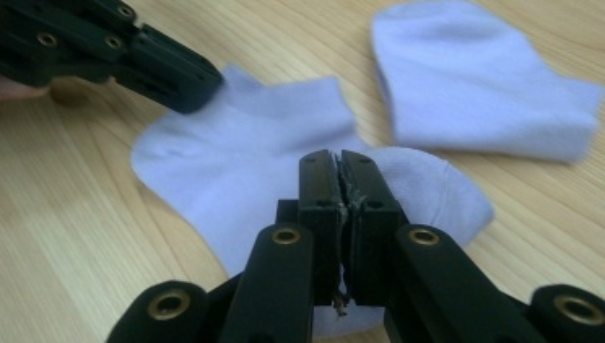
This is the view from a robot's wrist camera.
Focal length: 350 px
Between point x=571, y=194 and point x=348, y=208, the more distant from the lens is point x=571, y=194.
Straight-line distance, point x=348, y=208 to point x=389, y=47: 4.2 in.
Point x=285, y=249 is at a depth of 2.7 in.
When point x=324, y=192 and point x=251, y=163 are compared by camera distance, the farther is point x=251, y=163.
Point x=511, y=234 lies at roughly 5.7 in from the camera.
